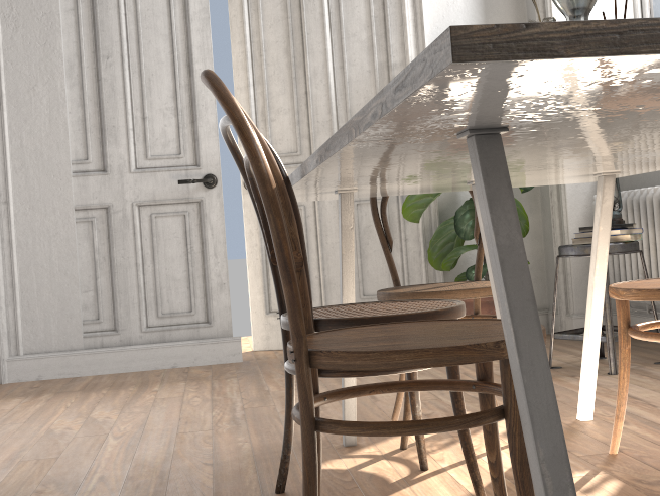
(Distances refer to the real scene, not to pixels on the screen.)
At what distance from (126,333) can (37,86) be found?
1.39 m

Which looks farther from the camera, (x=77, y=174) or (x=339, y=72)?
(x=339, y=72)

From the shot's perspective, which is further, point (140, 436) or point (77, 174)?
point (77, 174)

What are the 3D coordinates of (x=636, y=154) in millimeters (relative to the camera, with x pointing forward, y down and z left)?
(1854, -194, -639)

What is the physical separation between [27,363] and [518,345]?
4.06 meters

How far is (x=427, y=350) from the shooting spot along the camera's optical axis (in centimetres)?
131

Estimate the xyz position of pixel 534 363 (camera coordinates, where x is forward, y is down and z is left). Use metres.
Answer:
(1.07, 0.14, -0.24)

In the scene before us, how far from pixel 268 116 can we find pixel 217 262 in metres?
0.96

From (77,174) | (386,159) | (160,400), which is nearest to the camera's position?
(386,159)

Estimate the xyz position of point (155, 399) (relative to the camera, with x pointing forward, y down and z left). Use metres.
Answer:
(3.80, 0.64, 0.74)

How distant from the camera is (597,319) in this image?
266cm

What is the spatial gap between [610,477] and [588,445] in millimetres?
329

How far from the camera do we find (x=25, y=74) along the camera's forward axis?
185 inches

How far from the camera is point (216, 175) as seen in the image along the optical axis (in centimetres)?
486

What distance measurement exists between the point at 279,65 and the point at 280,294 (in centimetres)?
324

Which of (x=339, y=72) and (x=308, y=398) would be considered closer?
(x=308, y=398)

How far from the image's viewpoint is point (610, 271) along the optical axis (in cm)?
447

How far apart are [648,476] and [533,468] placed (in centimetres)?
125

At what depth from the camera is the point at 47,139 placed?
186 inches

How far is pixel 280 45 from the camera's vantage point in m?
5.21

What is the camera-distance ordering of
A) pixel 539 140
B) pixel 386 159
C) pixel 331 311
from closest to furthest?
1. pixel 539 140
2. pixel 386 159
3. pixel 331 311

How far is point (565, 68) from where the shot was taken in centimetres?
76

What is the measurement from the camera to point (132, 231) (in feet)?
15.7
